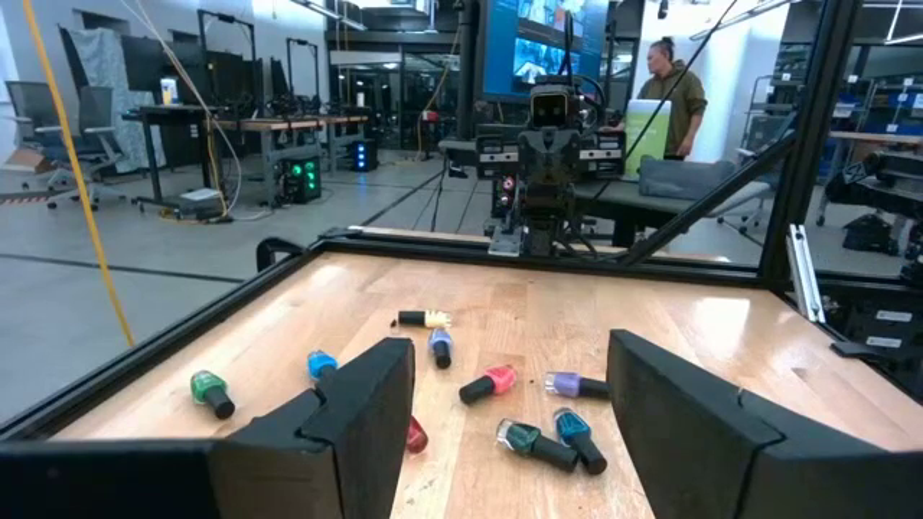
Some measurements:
Working left-to-right across the frame, which of the red bottle at column 491, row 382 and the green bottle at column 212, row 389 gets handled last, the green bottle at column 212, row 389 or the red bottle at column 491, row 382?

the red bottle

If the green bottle at column 212, row 389 slid sideways at a constant speed, which way, right or left, would get it out of the photo later?

right

